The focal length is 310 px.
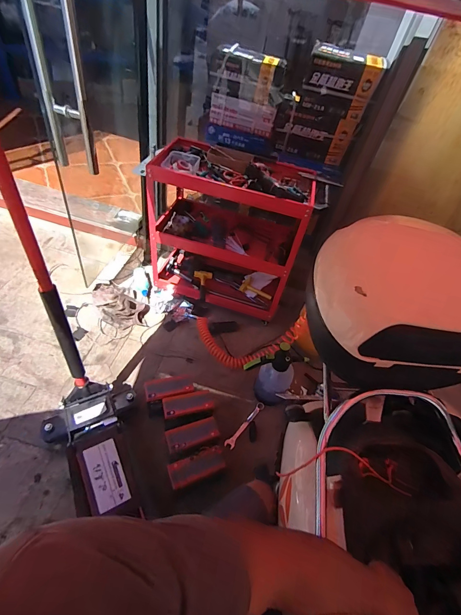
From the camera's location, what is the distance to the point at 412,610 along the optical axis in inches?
17.24

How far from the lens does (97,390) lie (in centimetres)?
110.4

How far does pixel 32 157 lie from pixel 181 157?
1.647m

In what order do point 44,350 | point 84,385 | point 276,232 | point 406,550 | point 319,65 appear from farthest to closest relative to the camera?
point 276,232 → point 44,350 → point 319,65 → point 84,385 → point 406,550

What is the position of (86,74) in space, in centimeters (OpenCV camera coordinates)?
(-70.6, -114.4, 152.0)

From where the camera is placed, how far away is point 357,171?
1.378 metres

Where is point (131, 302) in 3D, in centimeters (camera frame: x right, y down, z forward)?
(-48.2, -2.2, 149.7)

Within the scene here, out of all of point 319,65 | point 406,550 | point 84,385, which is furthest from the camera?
point 319,65

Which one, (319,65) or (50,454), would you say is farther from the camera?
(319,65)

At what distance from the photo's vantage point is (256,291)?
160.7 centimetres

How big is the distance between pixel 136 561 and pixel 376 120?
1530 millimetres

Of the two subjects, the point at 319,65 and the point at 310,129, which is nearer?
the point at 319,65

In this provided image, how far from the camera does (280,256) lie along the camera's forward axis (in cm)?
143.4

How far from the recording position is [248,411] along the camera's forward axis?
1.304 m

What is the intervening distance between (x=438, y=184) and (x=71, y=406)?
1800mm

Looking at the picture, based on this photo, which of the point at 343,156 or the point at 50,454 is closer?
the point at 50,454

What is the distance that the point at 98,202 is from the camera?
1.918 metres

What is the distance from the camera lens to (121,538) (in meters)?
0.209

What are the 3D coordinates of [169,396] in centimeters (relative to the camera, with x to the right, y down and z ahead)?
(-22.5, 33.1, 114.5)

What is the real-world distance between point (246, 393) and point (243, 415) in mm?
93

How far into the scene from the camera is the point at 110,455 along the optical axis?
1.022 m

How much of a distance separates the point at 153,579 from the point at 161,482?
3.045ft

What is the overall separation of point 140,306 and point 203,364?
0.441m
